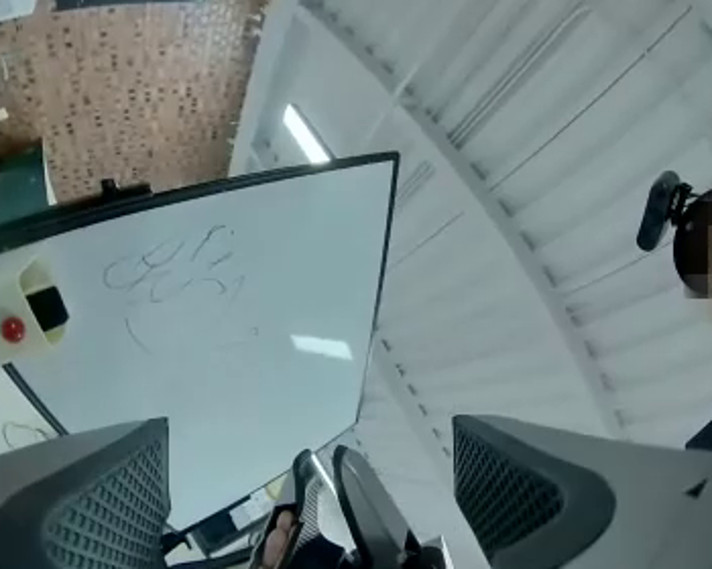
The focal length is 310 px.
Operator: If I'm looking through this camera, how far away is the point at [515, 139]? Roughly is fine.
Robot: 155 cm.
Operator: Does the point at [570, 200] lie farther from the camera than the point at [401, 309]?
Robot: Nope.
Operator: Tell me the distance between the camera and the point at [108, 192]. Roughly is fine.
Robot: 33 cm.
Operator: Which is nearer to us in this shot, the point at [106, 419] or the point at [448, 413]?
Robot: The point at [106, 419].
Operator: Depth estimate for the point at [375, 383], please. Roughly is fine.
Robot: 333 cm.
